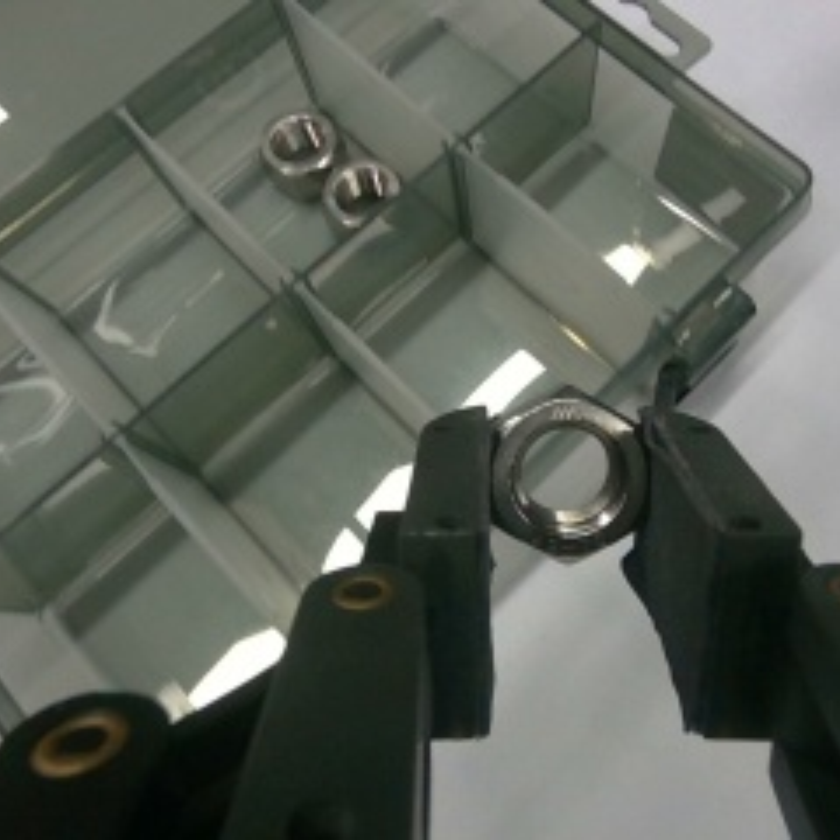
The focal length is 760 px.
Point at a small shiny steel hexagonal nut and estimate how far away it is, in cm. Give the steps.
Position in the image: (299, 141)
Edges: (301, 113), (301, 197)
Apparent size = 197 - 113 = 84 px
Actual size: about 2.3 cm
Depth = focal length * actual size / apparent size = 760 * 2.3 / 84 = 20.8 cm
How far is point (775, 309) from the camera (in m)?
0.200
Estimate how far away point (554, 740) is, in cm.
17.3
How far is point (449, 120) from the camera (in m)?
0.219
